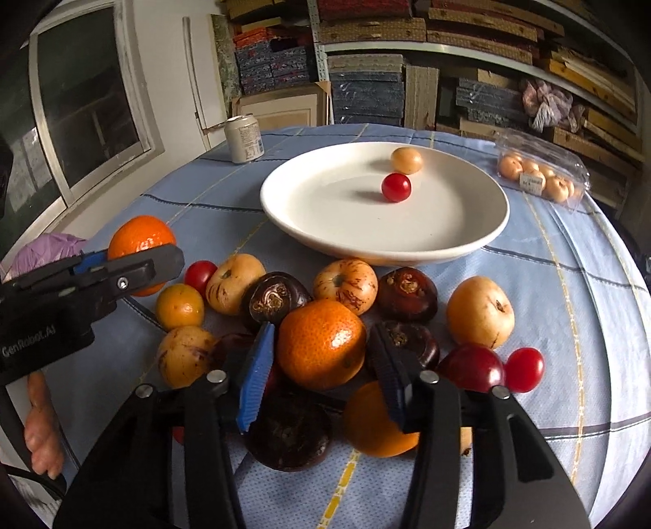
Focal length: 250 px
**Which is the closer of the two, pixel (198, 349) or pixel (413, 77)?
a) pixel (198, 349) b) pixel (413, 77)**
a

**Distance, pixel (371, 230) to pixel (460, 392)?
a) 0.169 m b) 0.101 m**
a

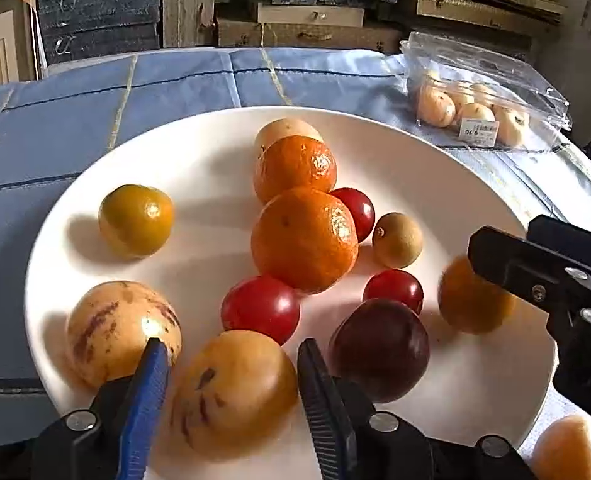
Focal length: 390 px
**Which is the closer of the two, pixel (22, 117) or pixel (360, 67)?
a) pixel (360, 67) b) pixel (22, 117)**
b

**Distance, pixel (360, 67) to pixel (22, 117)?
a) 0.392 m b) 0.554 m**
a

